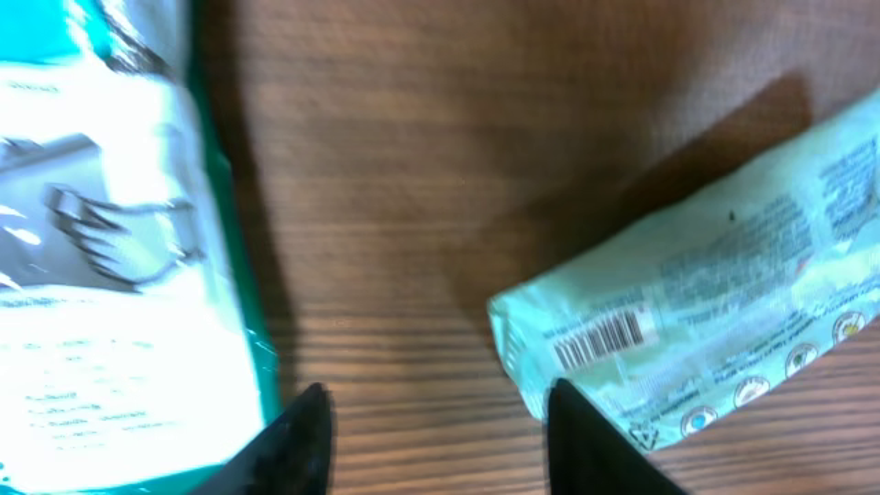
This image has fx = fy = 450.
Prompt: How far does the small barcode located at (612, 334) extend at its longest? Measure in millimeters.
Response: 25mm

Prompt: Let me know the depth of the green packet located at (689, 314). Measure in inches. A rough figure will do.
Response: 5in

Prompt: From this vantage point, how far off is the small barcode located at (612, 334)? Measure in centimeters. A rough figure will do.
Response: 13cm

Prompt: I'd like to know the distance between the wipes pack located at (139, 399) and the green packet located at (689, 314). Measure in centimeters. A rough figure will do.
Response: 15cm

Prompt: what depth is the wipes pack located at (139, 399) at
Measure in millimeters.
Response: 112mm

